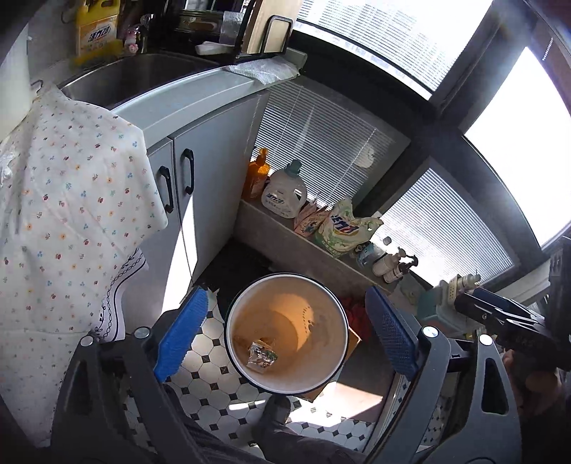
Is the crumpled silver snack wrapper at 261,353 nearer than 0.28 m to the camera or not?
No
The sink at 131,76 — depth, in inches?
15.3 in, roughly.
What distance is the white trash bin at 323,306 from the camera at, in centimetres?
Around 46.0 cm.
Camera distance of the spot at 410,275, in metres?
Its depth is about 0.924 m.
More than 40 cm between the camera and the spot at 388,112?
Yes
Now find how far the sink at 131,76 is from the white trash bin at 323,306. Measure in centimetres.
Looks like 79.4 cm.
